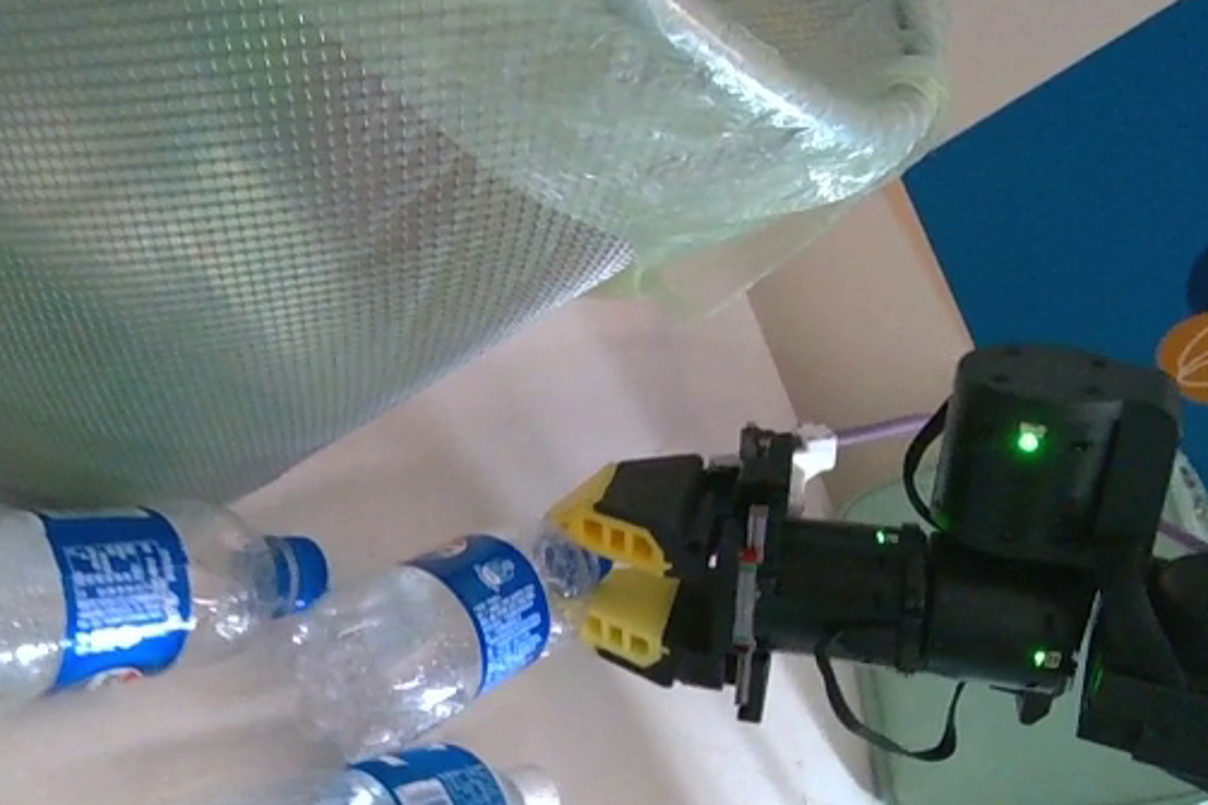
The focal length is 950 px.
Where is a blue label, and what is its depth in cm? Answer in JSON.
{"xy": [121, 561], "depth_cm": 28.2}
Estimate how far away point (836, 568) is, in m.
0.353
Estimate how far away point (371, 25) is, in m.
0.145
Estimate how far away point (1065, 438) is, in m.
0.300
